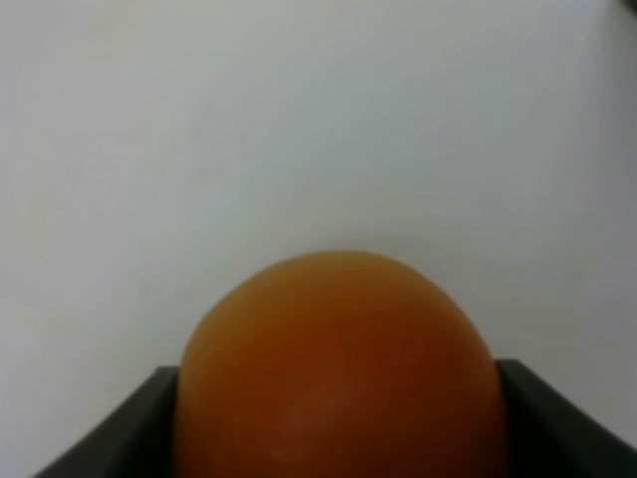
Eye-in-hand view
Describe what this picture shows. A blurry close-up shows a rounded orange-brown object at the bottom, with dark parts on either side of it, against a plain pale grey surface.
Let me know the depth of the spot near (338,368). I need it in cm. ~8.8cm
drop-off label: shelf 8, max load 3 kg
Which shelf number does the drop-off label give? The label gives shelf 8.
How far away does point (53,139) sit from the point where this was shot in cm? ~12.9cm
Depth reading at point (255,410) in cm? ~8.8cm
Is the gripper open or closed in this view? The dark parts at the bottom, which look like gripper fingers, are apart, so it appears to be open, with a rounded object between them.
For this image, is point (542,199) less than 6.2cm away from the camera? no
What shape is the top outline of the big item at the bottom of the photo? Its top outline is rounded, like a dome.
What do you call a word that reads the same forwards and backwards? It is called a palindrome.
